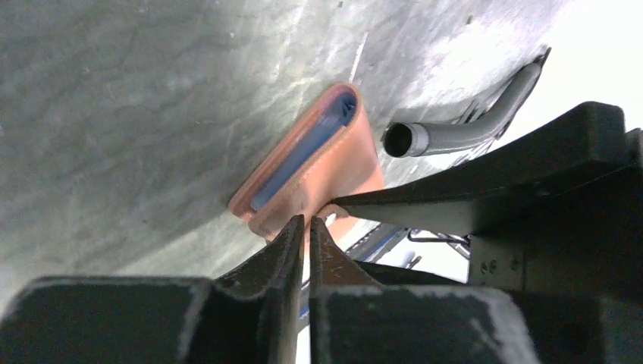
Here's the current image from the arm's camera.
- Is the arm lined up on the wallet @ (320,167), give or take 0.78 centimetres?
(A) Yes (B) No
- (B) No
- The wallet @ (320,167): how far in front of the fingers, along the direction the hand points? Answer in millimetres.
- 18 millimetres
